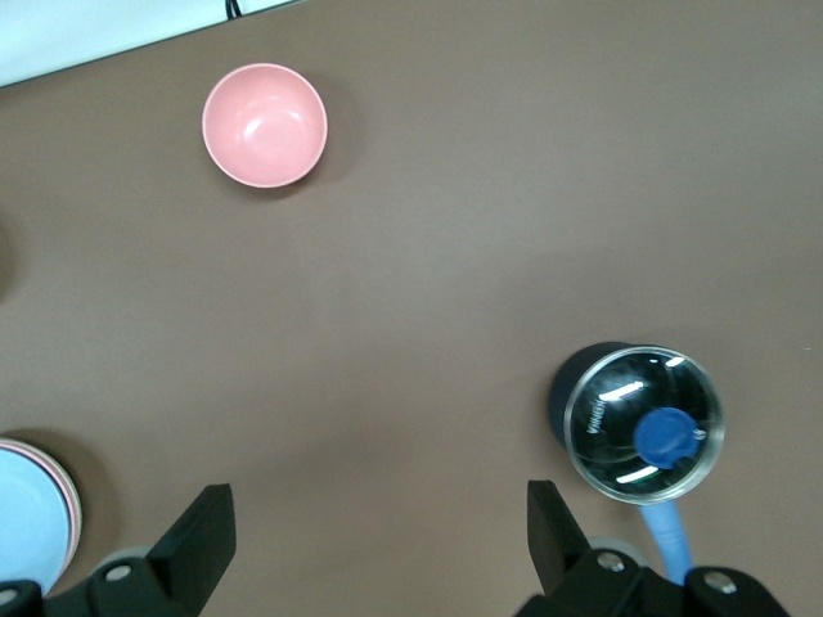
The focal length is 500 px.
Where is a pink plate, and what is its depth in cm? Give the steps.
Location: (264, 115)
Opposite edges: (202, 125), (327, 125)
Apparent span = 327 − 202 = 125 px
Actual span ≈ 14.1 cm
Depth = focal length × actual span ÷ apparent span = 500 × 14.1 ÷ 125 = 56.4 cm
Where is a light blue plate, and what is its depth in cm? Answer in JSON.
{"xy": [35, 523], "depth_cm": 57.6}
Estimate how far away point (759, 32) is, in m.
0.61
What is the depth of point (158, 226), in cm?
60.2
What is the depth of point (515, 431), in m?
0.62
